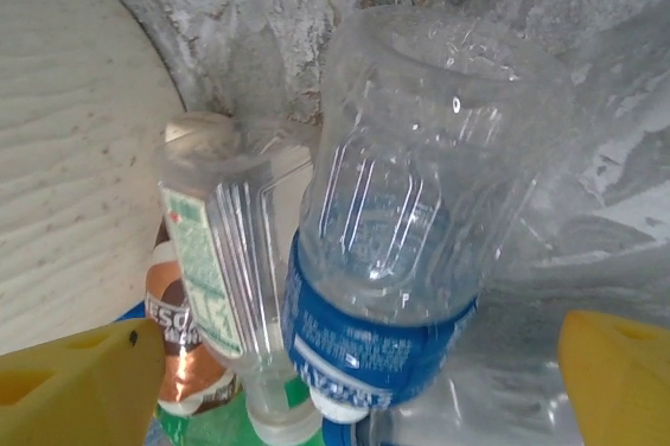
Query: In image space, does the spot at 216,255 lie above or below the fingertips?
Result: Above
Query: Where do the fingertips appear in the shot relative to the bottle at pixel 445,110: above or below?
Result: Below
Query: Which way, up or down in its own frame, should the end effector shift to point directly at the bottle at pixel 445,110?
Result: Up
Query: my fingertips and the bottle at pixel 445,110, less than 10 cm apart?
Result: Yep
